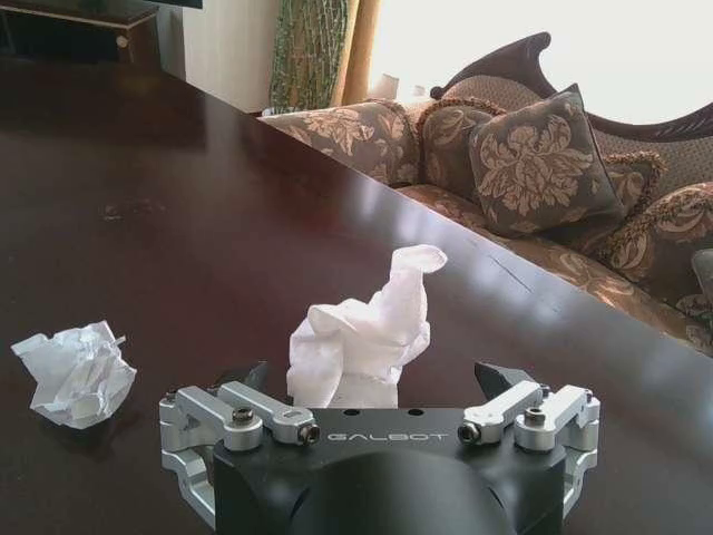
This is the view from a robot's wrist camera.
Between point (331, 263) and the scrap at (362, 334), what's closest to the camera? scrap at (362, 334)
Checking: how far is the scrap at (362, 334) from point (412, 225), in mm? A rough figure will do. 201
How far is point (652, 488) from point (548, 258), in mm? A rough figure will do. 1014
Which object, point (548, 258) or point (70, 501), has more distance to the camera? point (548, 258)
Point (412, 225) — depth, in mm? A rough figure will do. 385
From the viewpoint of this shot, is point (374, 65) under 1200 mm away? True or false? False
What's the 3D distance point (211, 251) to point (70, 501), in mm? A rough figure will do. 177
